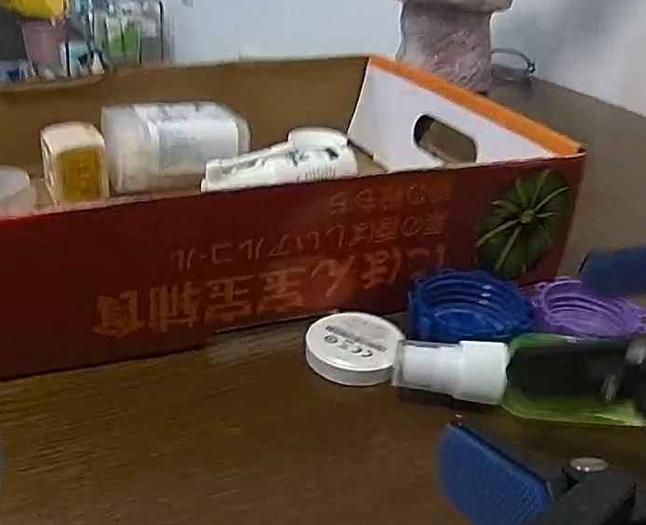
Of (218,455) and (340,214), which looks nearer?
(218,455)

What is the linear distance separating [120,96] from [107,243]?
0.741 ft

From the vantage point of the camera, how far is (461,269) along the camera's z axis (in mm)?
314

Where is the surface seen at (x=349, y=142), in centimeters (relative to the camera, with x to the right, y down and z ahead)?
(2.1, -9.1, 51.9)

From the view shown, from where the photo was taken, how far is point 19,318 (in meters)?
0.23

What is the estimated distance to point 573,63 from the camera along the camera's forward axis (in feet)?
2.66

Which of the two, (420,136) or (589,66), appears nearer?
(420,136)

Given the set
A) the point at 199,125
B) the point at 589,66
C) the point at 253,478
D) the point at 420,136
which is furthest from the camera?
the point at 589,66

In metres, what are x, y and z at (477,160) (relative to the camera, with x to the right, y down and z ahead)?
(0.091, -0.058, 0.393)

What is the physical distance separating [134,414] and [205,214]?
76mm

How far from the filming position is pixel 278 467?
0.22m

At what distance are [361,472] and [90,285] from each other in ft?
0.38

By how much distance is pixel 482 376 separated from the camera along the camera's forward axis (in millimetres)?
239

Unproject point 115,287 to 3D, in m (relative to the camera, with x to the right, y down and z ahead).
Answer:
(-0.075, 0.009, 0.244)

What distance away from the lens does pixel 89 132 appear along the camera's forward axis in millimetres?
387

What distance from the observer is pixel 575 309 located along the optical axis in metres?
0.29

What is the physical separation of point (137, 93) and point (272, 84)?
9.6 cm

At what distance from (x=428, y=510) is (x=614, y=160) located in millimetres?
441

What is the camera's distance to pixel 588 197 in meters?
0.47

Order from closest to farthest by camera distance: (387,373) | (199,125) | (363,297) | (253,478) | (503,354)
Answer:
(253,478), (503,354), (387,373), (363,297), (199,125)

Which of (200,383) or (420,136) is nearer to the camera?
(200,383)

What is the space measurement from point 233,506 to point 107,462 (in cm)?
4.5

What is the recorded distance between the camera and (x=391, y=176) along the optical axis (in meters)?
0.27
